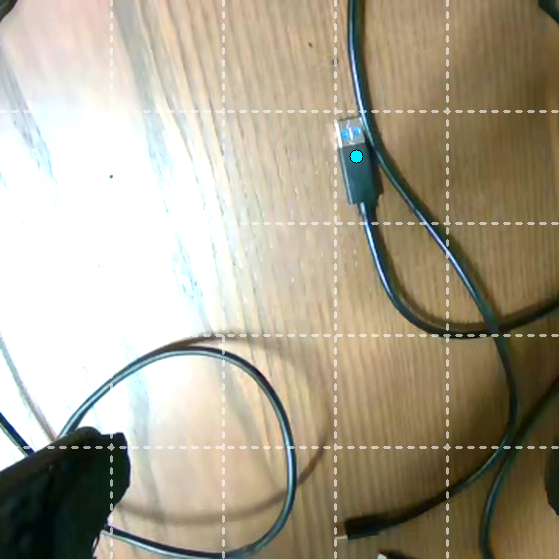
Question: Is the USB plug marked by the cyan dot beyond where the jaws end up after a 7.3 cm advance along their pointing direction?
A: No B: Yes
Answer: B

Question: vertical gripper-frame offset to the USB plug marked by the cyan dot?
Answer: Up 2 cm.

